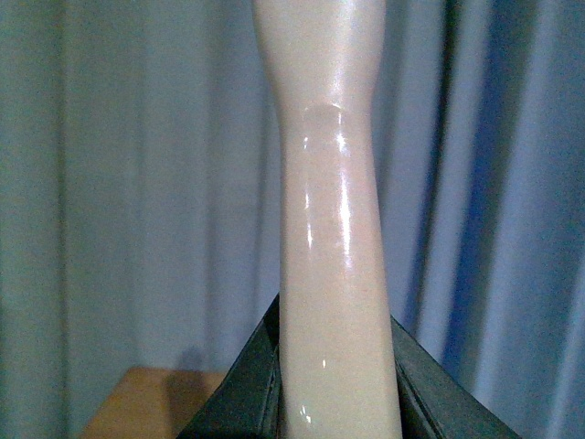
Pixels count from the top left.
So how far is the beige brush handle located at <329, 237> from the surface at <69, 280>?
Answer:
68.7 centimeters
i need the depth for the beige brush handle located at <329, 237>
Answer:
8.1 centimeters
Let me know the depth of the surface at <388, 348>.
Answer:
7.5 centimeters
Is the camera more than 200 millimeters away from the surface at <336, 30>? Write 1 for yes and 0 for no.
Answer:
0
